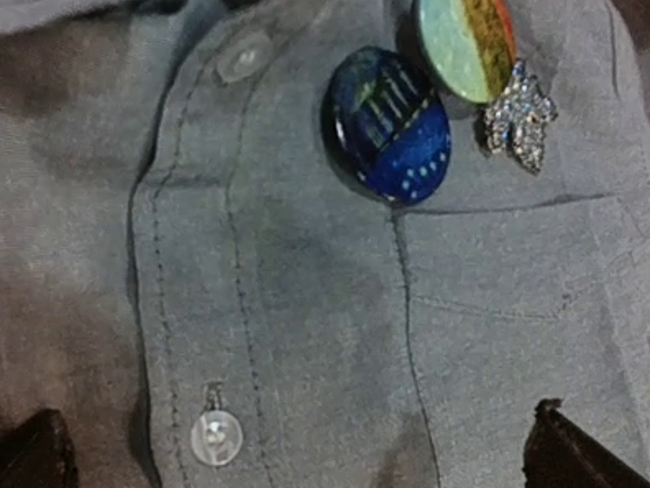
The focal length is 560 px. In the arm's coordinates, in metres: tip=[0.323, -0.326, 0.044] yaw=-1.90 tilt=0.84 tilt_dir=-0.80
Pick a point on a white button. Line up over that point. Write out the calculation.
White button: pixel (215, 432)
Going straight down, the gripper lands at: (264, 437)
Offset right in the image: about -0.011 m
Offset up in the image: about 0.001 m
Image right, in the arm's axes = (cos(yaw), sin(yaw)) = (cos(-1.90), sin(-1.90)) = (-0.323, -0.946)
Image up, in the arm's axes = (-sin(yaw), cos(yaw)) = (0.946, -0.323)
Move = offset right * image right + offset up * image up = -0.011 * (-0.323, -0.946) + 0.001 * (0.946, -0.323) = (0.004, 0.010) m
Goal = tip + move = (0.323, -0.326) + (0.004, 0.010) = (0.327, -0.316) m
Length of the move = sqrt(0.004^2 + 0.010^2) = 0.011 m
Lined up to begin with (within 0.02 m)? 0.011 < 0.02, so yes
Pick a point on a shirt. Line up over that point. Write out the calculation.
Shirt: pixel (63, 194)
Going straight down, the gripper lands at: (264, 437)
Offset right in the image: about -0.043 m
Offset up in the image: about 0.046 m
Image right, in the arm's axes = (cos(yaw), sin(yaw)) = (cos(-1.90), sin(-1.90)) = (-0.323, -0.946)
Image up, in the arm's axes = (-sin(yaw), cos(yaw)) = (0.946, -0.323)
Move = offset right * image right + offset up * image up = -0.043 * (-0.323, -0.946) + 0.046 * (0.946, -0.323) = (0.057, 0.026) m
Goal = tip + move = (0.323, -0.326) + (0.057, 0.026) = (0.380, -0.300) m
Length of the move = sqrt(0.057^2 + 0.026^2) = 0.063 m
Lined up to begin with (within 0.02 m)? 0.063 >= 0.02, so no
